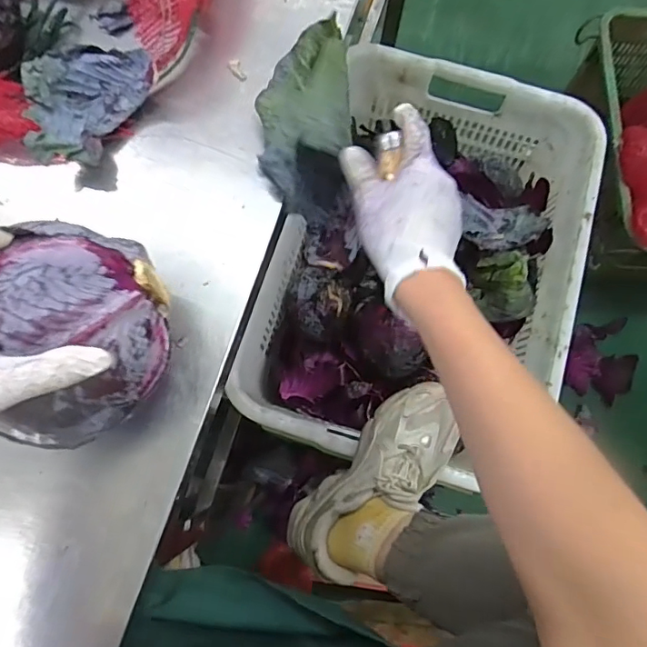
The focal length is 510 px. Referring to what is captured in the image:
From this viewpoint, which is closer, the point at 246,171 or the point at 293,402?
the point at 246,171

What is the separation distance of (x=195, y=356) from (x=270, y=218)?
13.1 cm

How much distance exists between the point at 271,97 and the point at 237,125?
4.0 cm

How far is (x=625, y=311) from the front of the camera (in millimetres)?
1071

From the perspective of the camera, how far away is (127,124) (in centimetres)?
43.5

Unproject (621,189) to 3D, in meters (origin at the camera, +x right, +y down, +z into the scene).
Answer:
(0.501, -0.226, 0.854)

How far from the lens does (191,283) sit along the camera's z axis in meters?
0.42

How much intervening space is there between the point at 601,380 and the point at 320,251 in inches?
34.08

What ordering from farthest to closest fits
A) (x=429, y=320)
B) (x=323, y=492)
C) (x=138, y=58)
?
(x=323, y=492) → (x=138, y=58) → (x=429, y=320)

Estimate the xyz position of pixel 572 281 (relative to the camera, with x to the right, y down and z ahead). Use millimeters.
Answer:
(318, -54, 648)

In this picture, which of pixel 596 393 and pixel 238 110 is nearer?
pixel 238 110

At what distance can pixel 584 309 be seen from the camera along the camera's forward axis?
1.10m

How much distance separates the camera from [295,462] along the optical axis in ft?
3.64

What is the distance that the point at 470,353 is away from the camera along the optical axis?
29.2 cm

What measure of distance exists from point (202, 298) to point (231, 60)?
22.0cm

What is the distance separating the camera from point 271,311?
738mm

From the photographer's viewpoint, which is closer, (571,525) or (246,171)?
(571,525)

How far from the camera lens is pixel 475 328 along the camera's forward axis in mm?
300

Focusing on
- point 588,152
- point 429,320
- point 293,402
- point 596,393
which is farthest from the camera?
point 596,393

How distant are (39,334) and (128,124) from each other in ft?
0.78

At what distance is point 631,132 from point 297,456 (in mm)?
869

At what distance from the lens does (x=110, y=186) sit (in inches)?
17.42

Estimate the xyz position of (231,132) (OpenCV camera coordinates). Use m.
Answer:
(-0.081, -0.168, 0.445)
